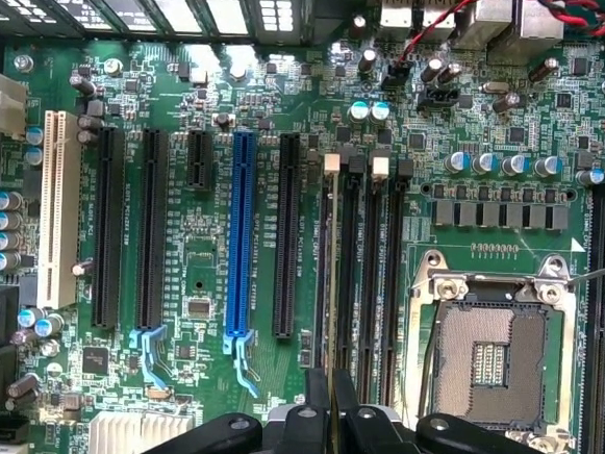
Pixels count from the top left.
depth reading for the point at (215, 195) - 0.189 meters.
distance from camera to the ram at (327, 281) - 0.189 meters.
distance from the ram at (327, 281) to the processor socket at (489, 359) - 0.083 meters.
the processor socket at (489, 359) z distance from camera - 0.189 meters.
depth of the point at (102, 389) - 0.190 meters.
